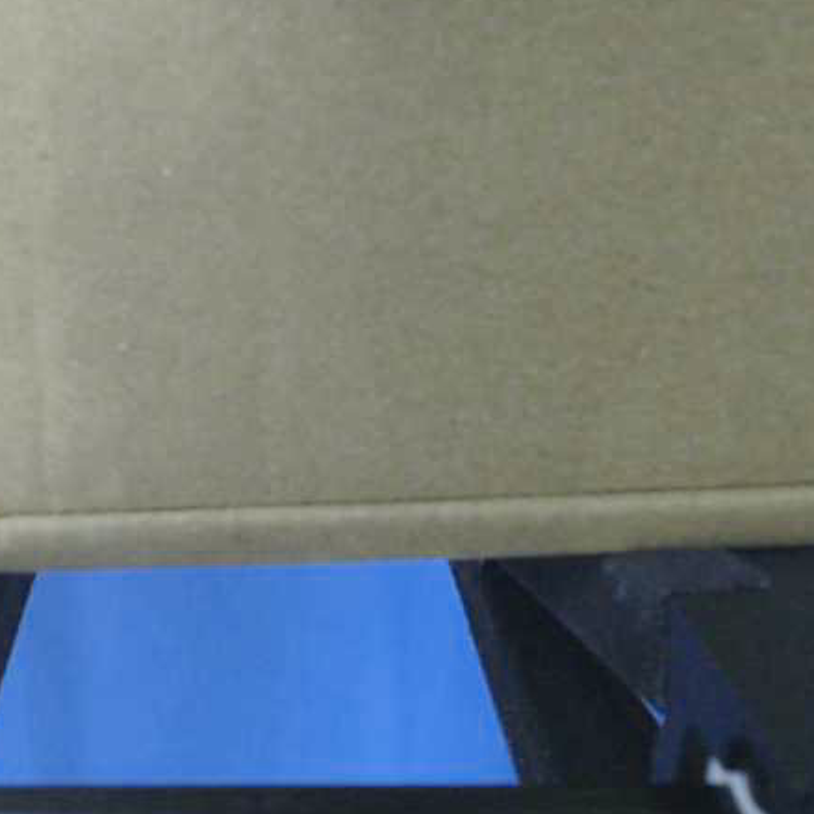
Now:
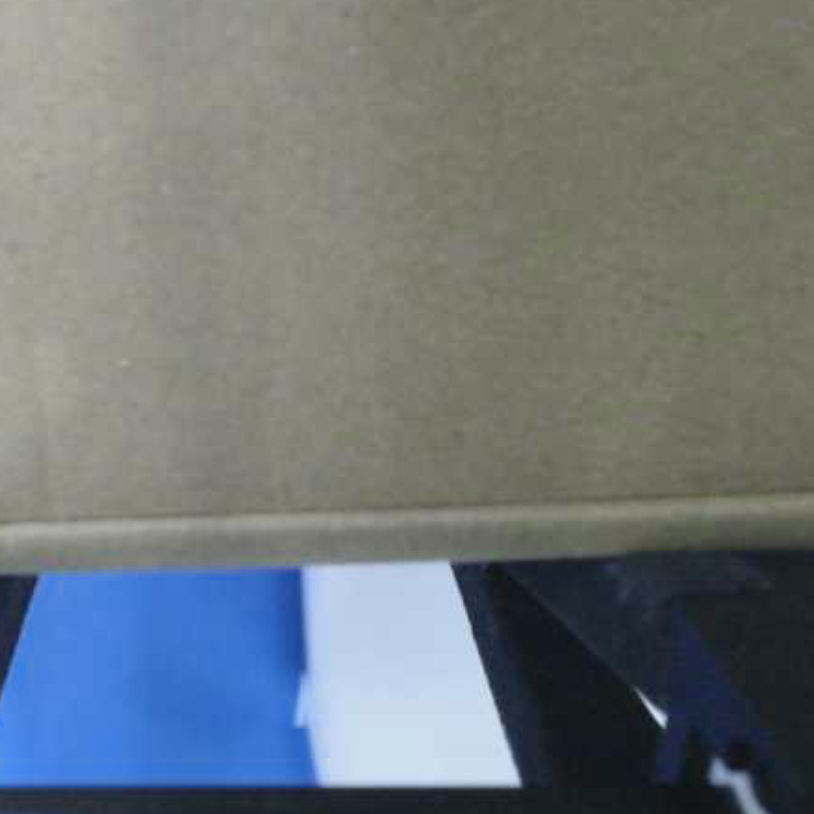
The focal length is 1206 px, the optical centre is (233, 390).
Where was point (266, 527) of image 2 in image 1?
moved
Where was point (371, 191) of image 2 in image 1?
moved
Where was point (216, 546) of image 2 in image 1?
moved
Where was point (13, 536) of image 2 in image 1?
moved
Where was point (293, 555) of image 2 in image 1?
moved
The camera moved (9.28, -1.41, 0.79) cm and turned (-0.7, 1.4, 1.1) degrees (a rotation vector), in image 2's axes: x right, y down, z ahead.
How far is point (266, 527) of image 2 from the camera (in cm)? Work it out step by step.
In image 1: it moved, so can't triangulate
Depth by eye ≈ 9.8 cm
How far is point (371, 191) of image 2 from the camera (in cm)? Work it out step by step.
In image 1: it moved, so can't triangulate
Depth by eye ≈ 8.5 cm
